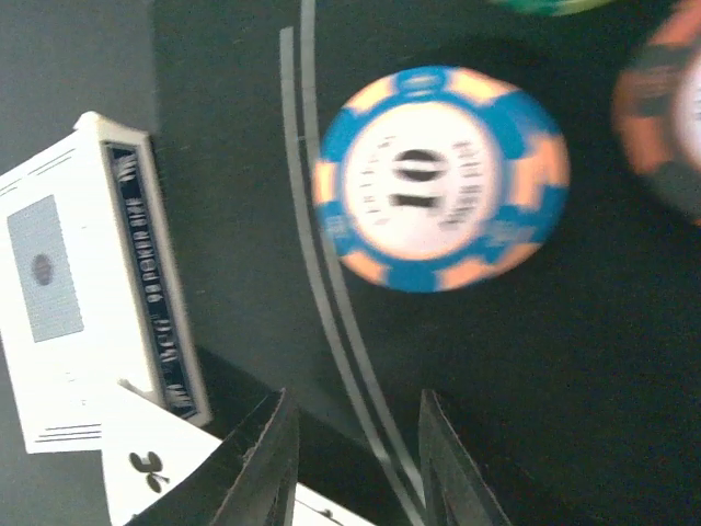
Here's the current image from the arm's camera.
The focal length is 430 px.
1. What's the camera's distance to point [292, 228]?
Approximately 0.108 m
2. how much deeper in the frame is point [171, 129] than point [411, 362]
Approximately 0.026 m
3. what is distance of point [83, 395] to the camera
Approximately 0.123 m
